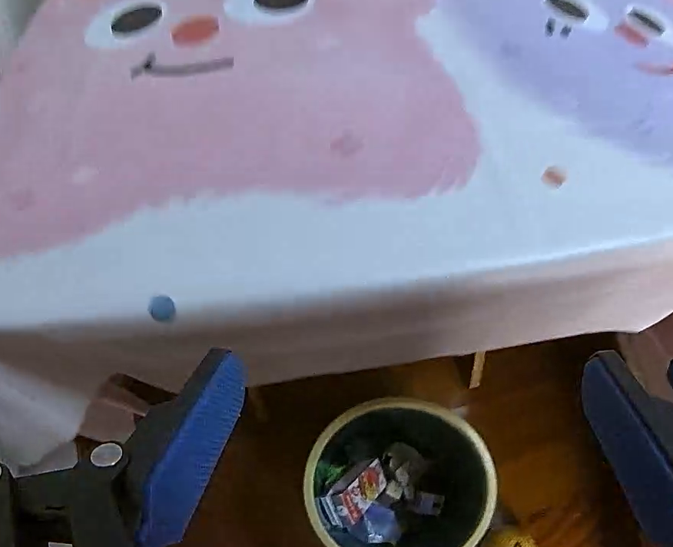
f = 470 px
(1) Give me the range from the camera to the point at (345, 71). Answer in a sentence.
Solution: It's about 0.280 m away.
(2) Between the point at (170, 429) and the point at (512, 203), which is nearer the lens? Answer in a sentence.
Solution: The nearer one is the point at (170, 429).
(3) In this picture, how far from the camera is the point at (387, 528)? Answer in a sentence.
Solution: That's 0.661 m.
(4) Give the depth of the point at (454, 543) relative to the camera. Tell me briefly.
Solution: Roughly 0.535 m from the viewpoint.
